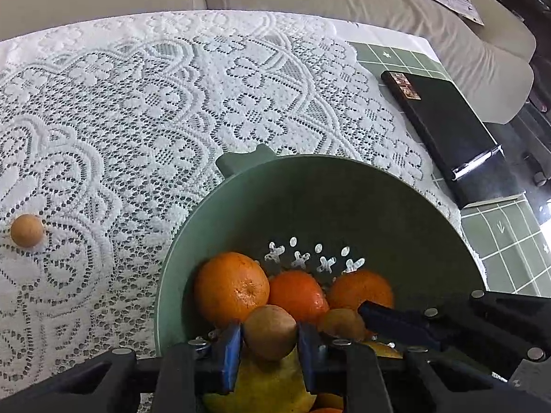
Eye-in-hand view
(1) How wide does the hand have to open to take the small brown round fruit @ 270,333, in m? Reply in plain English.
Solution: Side to side, the width of the small brown round fruit @ 270,333 is about 0.024 m.
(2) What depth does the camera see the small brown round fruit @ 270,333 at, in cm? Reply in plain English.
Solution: The camera sees the small brown round fruit @ 270,333 at a depth of 14.4 cm.
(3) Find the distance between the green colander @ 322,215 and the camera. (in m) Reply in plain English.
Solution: From the viewpoint of this photo, the green colander @ 322,215 is 0.241 m away.
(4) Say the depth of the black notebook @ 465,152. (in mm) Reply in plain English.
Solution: The camera is separated from the black notebook @ 465,152 by 364 mm.
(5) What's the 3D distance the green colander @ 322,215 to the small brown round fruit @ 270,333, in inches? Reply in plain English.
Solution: The estimated distance from the small brown round fruit @ 270,333 to the green colander @ 322,215 is 4.7 in.
